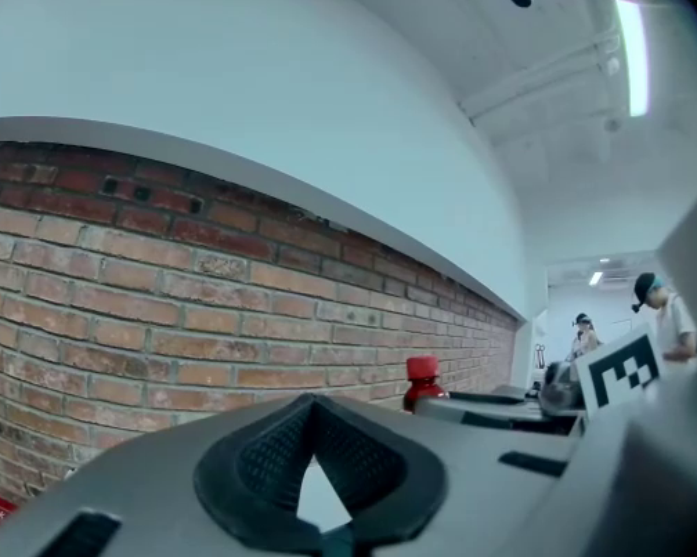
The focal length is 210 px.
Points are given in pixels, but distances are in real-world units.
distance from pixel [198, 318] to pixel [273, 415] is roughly 14.8 inches
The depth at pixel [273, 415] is 3.0 inches.
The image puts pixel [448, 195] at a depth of 31.0 inches.
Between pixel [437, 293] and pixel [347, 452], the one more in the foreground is pixel [347, 452].
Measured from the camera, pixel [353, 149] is 18.5 inches away.
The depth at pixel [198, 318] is 13.5 inches.
